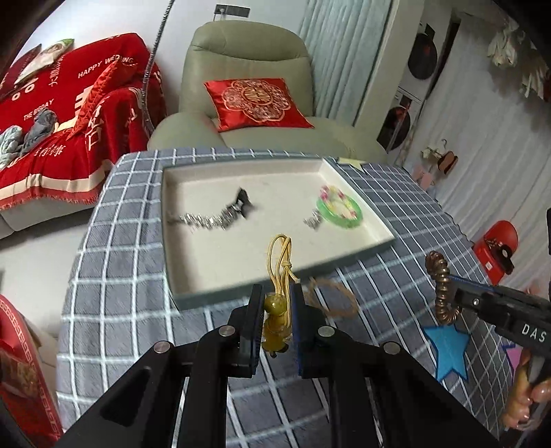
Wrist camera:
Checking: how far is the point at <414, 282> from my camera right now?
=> Roughly 0.261 m.
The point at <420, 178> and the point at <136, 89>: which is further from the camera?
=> The point at <420, 178> is farther.
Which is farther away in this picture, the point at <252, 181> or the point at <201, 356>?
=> The point at <252, 181> is further away.
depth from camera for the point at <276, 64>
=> 0.927 m.
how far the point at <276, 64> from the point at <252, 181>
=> 1.072 m or so.
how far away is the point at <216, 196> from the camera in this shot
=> Looks like 0.292 m.
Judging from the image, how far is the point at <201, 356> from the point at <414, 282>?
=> They're about 0.303 m apart.
